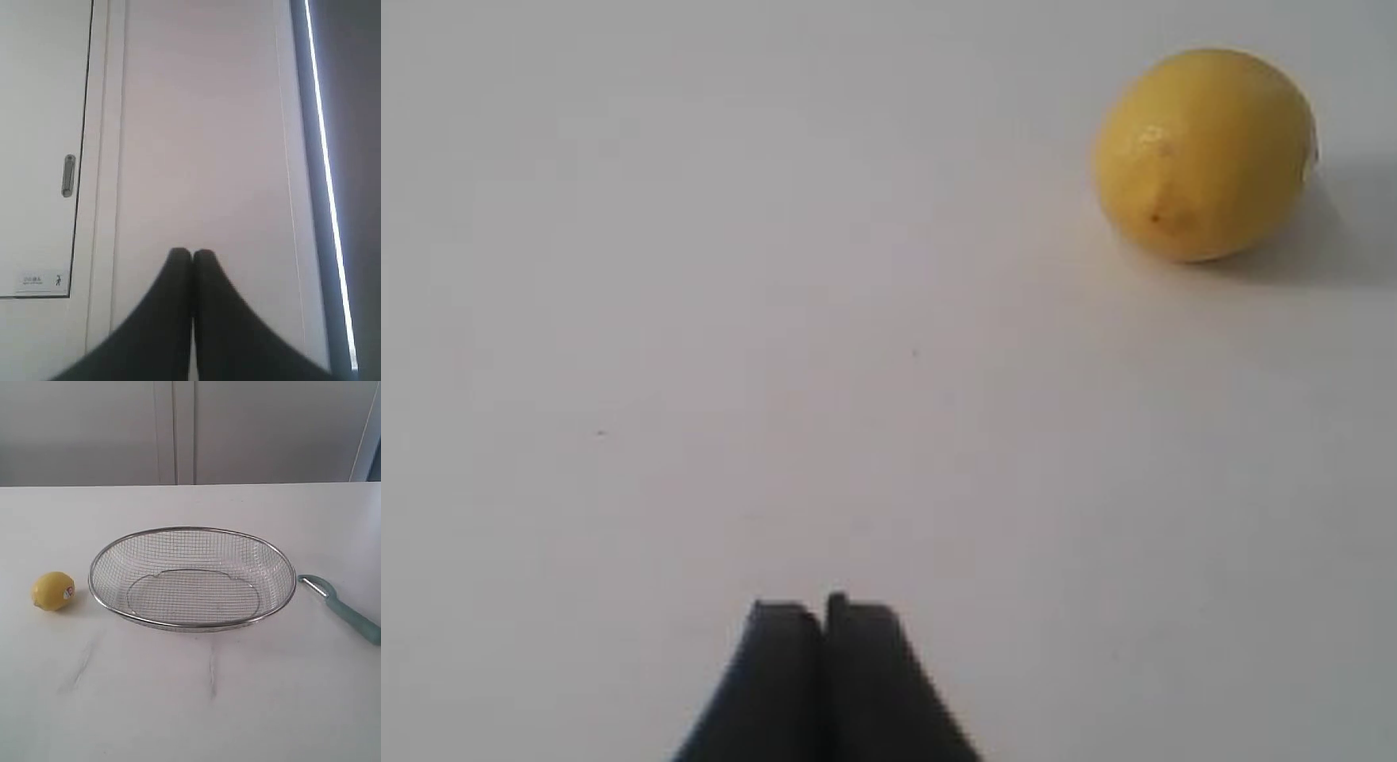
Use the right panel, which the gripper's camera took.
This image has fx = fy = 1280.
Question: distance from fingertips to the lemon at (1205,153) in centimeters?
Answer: ~25.4cm

